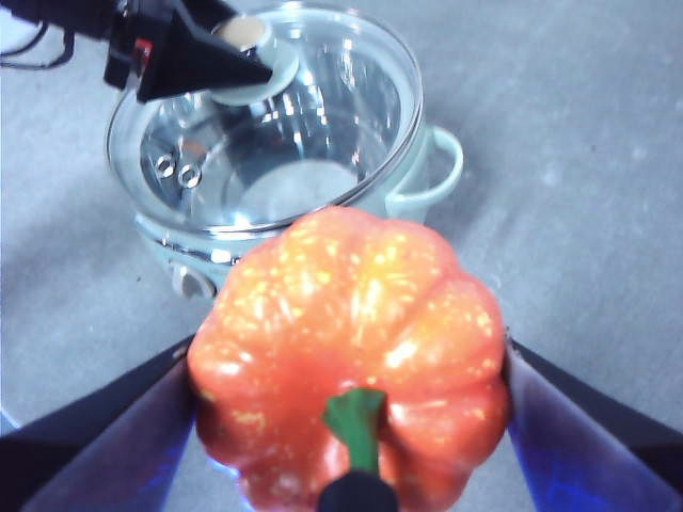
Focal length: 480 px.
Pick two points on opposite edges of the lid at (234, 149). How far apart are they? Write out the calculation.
Physical span ≈ 23.4 cm
Edges: (139, 209), (402, 44)
Apparent span = √((402 - 139)² + (209 - 44)²) = 310 px
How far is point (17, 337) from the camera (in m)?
0.449
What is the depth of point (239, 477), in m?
0.053
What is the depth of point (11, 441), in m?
0.064
